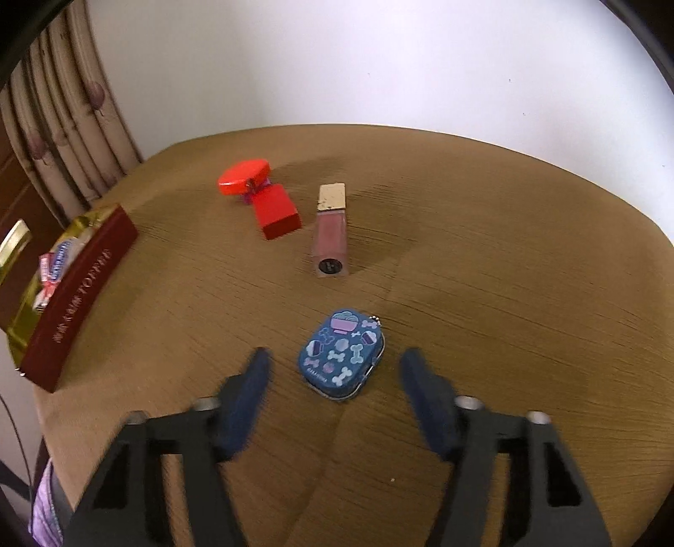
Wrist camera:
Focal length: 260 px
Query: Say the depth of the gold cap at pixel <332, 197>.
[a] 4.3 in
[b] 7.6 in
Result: b
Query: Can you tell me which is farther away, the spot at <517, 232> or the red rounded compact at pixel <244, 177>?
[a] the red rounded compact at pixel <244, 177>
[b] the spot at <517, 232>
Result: a
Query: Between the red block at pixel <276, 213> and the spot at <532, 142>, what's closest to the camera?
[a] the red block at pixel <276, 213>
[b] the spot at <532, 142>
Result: a
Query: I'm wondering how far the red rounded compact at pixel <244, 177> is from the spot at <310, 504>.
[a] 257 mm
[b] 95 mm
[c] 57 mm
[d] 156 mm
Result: a
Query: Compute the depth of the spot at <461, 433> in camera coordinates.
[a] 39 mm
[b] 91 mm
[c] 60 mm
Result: c
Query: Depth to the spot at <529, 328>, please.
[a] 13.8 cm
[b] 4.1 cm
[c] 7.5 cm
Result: a
